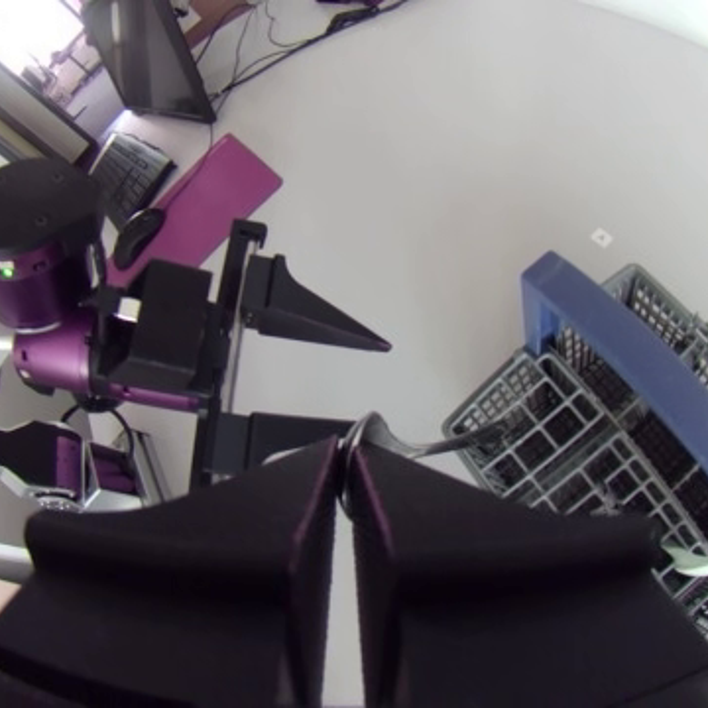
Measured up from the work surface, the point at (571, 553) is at 29.7 centimetres.
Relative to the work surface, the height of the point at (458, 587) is 30.0 centimetres.
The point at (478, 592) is 29.9 centimetres above the work surface.
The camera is 35.0 centimetres above the work surface.
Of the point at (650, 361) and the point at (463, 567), the point at (650, 361) is lower.
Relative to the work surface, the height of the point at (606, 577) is 29.1 centimetres.
